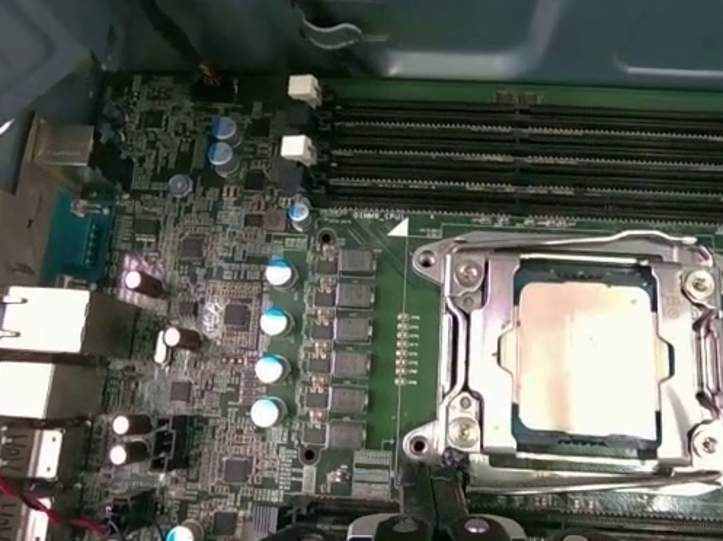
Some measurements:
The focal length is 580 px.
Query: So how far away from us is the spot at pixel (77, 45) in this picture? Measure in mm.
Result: The spot at pixel (77, 45) sits about 147 mm away.
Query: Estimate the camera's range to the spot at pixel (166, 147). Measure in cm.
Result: 19.8 cm.
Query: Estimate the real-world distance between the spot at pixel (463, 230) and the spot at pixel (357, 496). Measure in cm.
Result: ~8.7 cm
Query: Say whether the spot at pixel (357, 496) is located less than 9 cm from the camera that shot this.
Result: No
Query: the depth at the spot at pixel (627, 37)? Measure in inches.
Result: Around 6.6 in.
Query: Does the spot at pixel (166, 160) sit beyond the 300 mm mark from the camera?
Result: No
